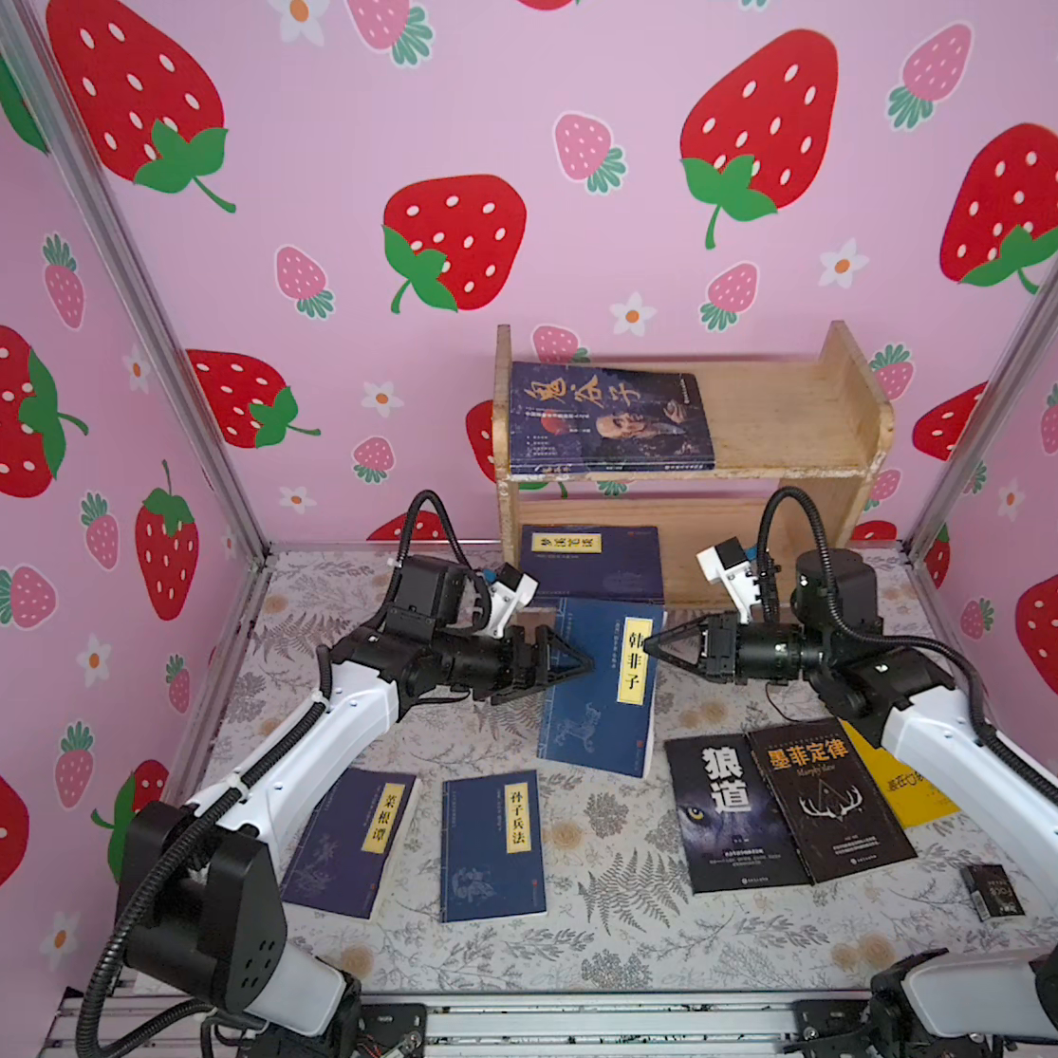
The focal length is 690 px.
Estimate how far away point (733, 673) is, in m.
0.652
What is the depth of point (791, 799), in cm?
90.4
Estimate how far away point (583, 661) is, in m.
0.747
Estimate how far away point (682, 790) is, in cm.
93.8
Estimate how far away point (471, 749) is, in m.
0.988
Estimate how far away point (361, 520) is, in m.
1.249
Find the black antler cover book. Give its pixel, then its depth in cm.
(835, 817), 90.0 cm
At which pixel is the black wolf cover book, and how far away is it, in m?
(734, 835), 0.891 m
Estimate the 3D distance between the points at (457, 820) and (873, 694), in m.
0.556
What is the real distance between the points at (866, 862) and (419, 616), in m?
0.638
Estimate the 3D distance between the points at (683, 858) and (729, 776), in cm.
12.8
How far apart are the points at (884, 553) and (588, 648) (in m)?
0.749
